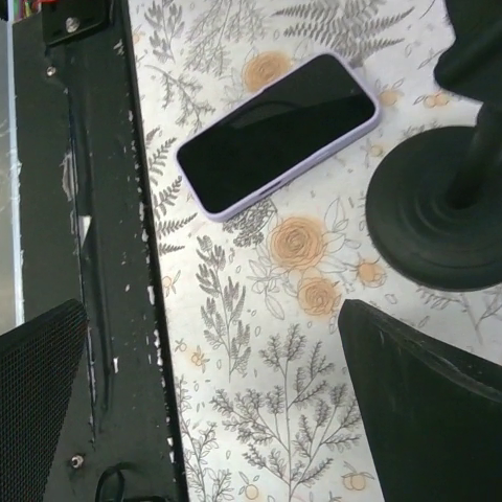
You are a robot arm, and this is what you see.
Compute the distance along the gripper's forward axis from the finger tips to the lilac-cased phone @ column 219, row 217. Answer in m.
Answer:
0.159 m in the pointing direction.
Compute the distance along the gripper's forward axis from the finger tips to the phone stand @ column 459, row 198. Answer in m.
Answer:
0.119 m in the pointing direction.
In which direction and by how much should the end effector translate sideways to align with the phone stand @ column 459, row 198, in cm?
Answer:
14.8 cm right, more or less.
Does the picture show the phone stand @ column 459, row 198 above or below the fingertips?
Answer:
In the picture, the phone stand @ column 459, row 198 is above the fingertips.
